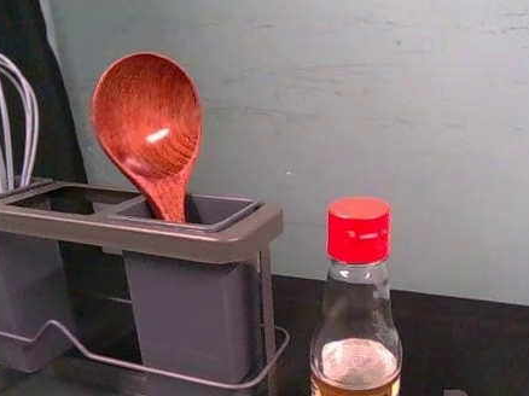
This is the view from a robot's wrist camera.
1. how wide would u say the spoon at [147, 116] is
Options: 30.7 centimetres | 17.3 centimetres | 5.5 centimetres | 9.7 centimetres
5.5 centimetres
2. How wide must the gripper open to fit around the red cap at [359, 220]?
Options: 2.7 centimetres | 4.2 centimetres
2.7 centimetres
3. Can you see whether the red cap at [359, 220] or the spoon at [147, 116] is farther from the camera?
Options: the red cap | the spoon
the spoon
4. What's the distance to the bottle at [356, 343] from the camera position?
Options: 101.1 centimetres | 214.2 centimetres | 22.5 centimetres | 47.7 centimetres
22.5 centimetres
